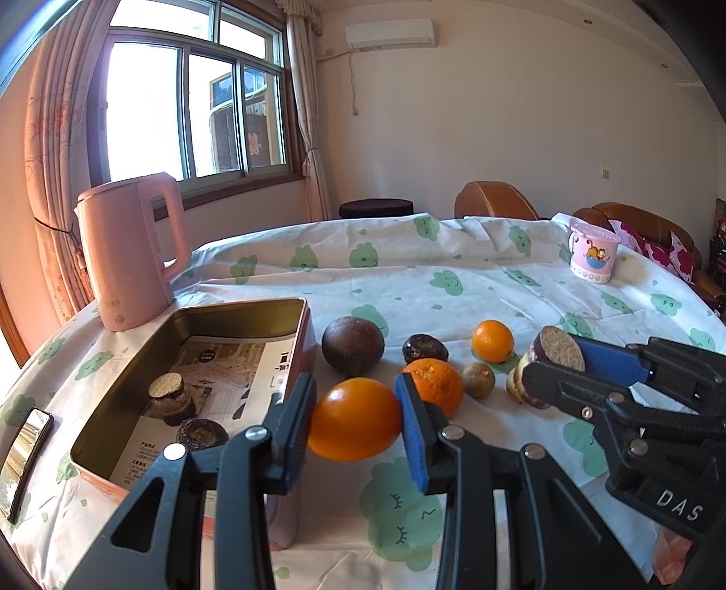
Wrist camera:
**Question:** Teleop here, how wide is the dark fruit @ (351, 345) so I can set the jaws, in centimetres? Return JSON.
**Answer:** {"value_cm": 4.6}

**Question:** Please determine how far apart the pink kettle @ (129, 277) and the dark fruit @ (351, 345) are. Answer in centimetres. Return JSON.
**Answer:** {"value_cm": 34.2}

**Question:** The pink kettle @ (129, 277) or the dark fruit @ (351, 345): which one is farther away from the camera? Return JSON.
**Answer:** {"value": "pink kettle"}

